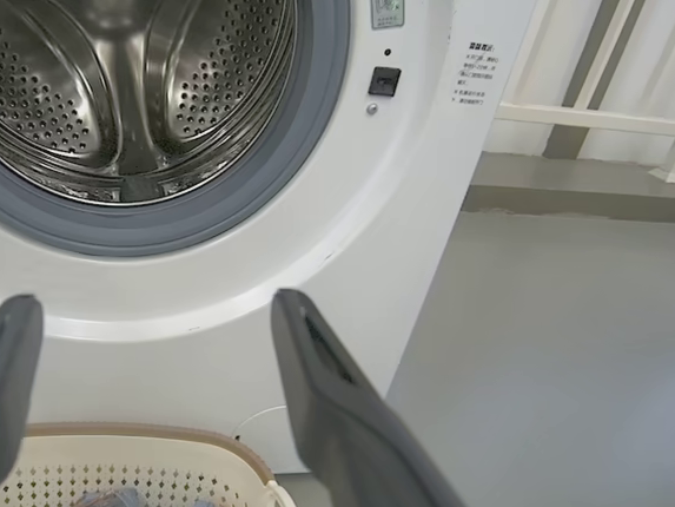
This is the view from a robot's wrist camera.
Report the depth value at the point at (567, 129). (in cm) Use a full sentence.
The distance between the lens and the point at (567, 129) is 174 centimeters.
Report the depth value at the point at (577, 56). (in cm) Use a full sentence.
The distance between the lens and the point at (577, 56) is 158 centimeters.
Report the depth value at the point at (295, 496). (in cm) Use a full sentence.
The distance between the lens and the point at (295, 496) is 65 centimeters.
Report the depth value at the point at (454, 21). (in cm) Use a full sentence.
The distance between the lens and the point at (454, 21) is 43 centimeters.
Report the depth value at the point at (183, 499). (in cm) Use a full sentence.
The distance between the lens and the point at (183, 499) is 54 centimeters.
Report the depth value at the point at (591, 40). (in cm) Use a full sentence.
The distance between the lens and the point at (591, 40) is 156 centimeters.
